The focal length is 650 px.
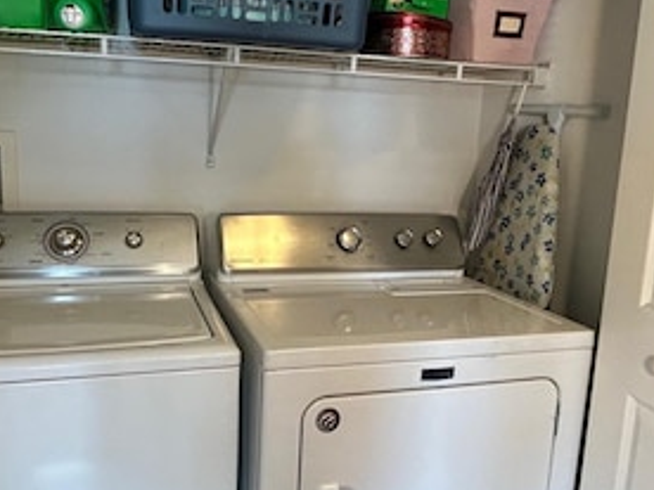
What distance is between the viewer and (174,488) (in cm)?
136

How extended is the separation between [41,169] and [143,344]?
2.58ft

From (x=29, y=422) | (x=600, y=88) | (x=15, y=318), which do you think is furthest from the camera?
(x=600, y=88)

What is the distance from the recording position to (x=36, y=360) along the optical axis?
1.23 metres

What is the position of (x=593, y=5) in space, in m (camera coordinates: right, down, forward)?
(0.72, -0.65, 1.82)

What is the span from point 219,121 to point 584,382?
4.03 feet

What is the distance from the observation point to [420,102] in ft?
7.18

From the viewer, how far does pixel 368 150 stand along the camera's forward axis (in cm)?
217

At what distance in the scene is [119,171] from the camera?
1.91 m

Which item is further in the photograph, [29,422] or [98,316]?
[98,316]

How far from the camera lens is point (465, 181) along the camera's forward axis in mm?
2295

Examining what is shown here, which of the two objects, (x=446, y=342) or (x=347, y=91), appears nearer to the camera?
(x=446, y=342)

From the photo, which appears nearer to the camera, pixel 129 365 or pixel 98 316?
pixel 129 365

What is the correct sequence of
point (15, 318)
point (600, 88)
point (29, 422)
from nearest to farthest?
point (29, 422) → point (15, 318) → point (600, 88)

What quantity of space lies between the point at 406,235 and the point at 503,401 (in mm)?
676

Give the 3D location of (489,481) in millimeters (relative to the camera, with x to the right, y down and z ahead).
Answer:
(377, 560, 1564)

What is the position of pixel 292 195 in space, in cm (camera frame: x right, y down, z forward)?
(-12, -16, 211)

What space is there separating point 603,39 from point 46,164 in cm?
158

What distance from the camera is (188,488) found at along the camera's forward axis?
137cm

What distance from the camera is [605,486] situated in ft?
5.14

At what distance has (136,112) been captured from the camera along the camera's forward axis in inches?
74.4

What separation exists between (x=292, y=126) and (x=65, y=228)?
76cm

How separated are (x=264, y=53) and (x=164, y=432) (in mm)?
965
